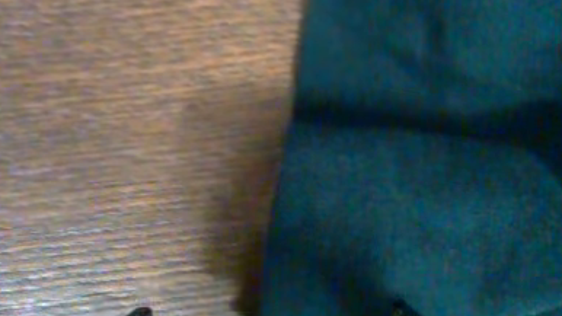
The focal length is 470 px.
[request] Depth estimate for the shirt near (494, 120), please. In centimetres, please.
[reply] 10.9 cm.
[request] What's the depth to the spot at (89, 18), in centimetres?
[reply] 11.6 cm.
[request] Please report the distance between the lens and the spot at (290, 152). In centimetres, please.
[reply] 10.9 cm.
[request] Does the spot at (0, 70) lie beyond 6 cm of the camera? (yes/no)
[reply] Yes.
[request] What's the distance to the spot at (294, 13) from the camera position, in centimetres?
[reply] 11.7 cm.
